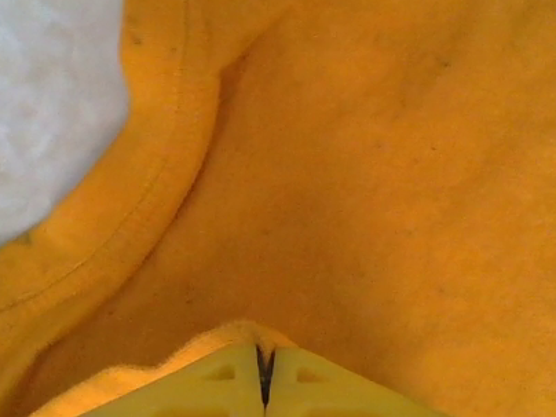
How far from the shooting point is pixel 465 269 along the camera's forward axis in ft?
0.619

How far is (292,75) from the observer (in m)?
0.181

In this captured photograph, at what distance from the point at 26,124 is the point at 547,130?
17.9 centimetres

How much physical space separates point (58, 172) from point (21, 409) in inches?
3.38

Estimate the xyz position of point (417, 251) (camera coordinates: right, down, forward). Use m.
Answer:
(0.048, 0.014, 0.188)

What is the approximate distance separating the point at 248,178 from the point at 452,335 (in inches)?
3.50

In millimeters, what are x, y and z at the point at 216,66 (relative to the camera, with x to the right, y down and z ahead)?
(-20, -46, 174)

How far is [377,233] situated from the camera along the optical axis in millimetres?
188

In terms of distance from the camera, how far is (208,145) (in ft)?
0.595

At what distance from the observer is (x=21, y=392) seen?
19.1 centimetres

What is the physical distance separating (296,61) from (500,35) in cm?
6.9

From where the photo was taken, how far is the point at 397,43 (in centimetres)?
18.0

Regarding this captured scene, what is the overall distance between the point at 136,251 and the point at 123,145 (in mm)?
36

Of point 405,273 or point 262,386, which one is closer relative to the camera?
point 262,386

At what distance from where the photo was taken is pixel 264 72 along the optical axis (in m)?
0.181

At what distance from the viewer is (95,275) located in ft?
0.606

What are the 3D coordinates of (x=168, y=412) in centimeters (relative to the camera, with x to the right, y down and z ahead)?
(-1.5, 2.7, 7.3)

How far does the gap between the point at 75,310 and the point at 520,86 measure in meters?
0.170

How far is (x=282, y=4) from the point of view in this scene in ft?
0.579

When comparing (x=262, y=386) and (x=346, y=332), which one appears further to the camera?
(x=346, y=332)
